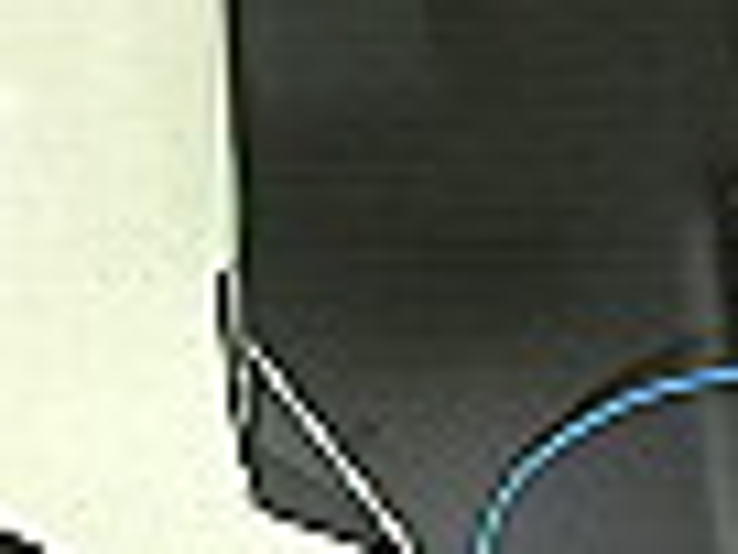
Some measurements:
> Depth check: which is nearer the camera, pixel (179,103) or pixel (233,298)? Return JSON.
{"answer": "pixel (233,298)"}
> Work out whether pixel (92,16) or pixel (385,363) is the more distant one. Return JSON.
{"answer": "pixel (92,16)"}
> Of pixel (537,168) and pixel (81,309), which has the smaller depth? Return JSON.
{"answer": "pixel (537,168)"}
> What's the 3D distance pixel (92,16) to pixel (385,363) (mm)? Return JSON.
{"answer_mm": 433}
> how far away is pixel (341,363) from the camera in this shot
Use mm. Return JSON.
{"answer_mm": 406}
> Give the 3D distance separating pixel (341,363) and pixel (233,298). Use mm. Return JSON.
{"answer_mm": 52}
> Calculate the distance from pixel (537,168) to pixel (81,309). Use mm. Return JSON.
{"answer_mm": 405}
